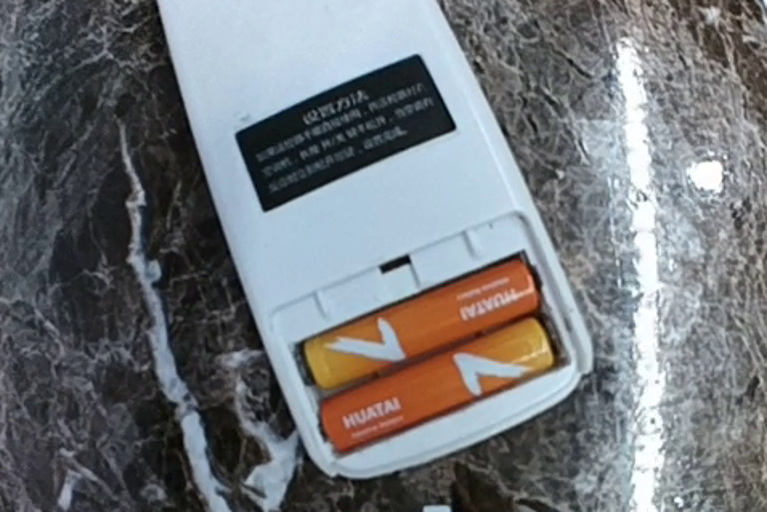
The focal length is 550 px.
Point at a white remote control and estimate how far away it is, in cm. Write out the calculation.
Pixel: (347, 164)
Edge pixels: (225, 226), (496, 121)
Apparent size = sqrt((496 - 225)**2 + (226 - 121)**2) = 291 px
Physical size ~ 5.2 cm
Depth = focal length * physical size / apparent size = 550 * 5.2 / 291 = 9.8 cm
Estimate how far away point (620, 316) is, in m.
0.110
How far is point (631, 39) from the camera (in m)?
0.111
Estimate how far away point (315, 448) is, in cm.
9.6
